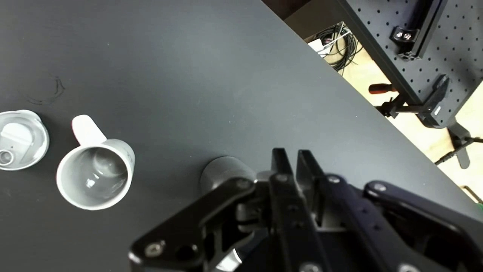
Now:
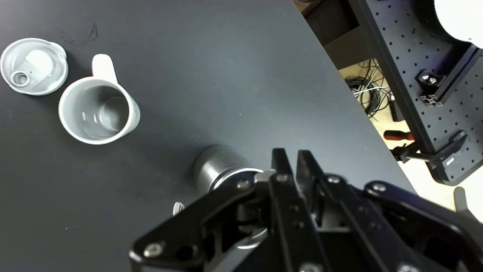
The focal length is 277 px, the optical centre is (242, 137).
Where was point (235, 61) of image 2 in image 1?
[210, 71]
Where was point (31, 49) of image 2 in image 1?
[3, 124]
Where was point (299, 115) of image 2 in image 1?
[286, 104]
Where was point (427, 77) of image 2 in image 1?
[401, 34]
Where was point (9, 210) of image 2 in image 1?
out of view
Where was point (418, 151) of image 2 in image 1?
[405, 103]
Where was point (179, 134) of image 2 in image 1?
[177, 159]
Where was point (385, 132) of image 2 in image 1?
[370, 87]
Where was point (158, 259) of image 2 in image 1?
on the gripper
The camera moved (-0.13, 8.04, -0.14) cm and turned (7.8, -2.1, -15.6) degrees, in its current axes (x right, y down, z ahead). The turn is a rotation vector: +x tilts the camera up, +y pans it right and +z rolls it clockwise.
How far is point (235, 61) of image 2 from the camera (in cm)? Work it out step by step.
In image 1: (210, 71)
Lens distortion: small
Corrected for the turn = (210, 71) rotated by (-7.8, 2.1, 15.6) degrees = (234, 105)
Shift in y = 105 - 61 = 44 px
Pixels from centre = 105 - 137 = -32 px
Depth = (focal length * move down - pixels from centre * move ahead) / shift = (277 * 8.04 - (-32) * (-0.14)) / 44 = (2227.08 - 4.48) / 44 = 2222.6 / 44 = 50.5 cm
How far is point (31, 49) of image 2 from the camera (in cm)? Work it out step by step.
In image 1: (3, 124)
Lens distortion: small
Corrected for the turn = (3, 124) rotated by (-7.8, 2.1, 15.6) degrees = (30, 101)
Shift in y = 101 - 49 = 52 px
Pixels from centre = 101 - 137 = -36 px
Depth = (focal length * move down - pixels from centre * move ahead) / shift = (277 * 8.04 - (-36) * (-0.14)) / 52 = (2227.08 - 5.04) / 52 = 2222.04 / 52 = 42.7 cm
